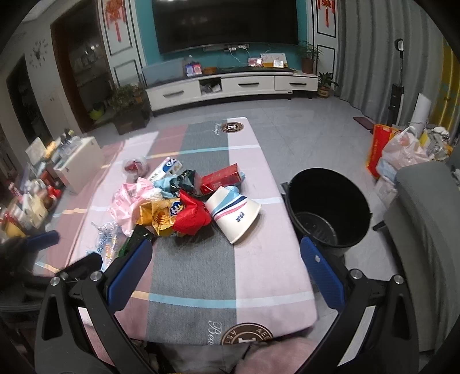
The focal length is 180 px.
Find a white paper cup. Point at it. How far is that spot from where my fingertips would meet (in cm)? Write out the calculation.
Where the fingertips would meet: at (229, 235), depth ≈ 12.9 cm
White paper cup: at (234, 214), depth ≈ 30.6 cm
Ahead = object depth − fingertip depth = 30.6 − 12.9 = 17.7 cm
Right of the fingertips ≈ 1.0 cm
Down from the fingertips ≈ 1.2 cm
Distance = √(ahead² + right² + down²) = √(17.7² + 1.0² + 1.2²) = 17.8 cm
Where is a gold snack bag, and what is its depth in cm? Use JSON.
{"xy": [157, 214], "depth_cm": 28.7}
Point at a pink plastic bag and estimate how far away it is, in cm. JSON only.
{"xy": [129, 198], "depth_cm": 32.6}
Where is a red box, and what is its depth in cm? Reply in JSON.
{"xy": [221, 178], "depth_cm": 35.8}
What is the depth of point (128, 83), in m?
1.685
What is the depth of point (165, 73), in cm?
155.5
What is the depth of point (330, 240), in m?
0.421
